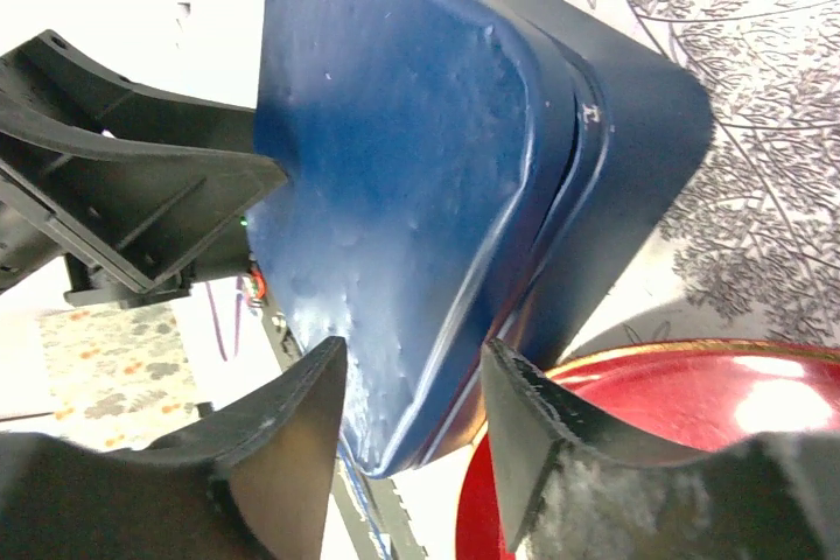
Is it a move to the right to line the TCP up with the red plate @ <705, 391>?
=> yes
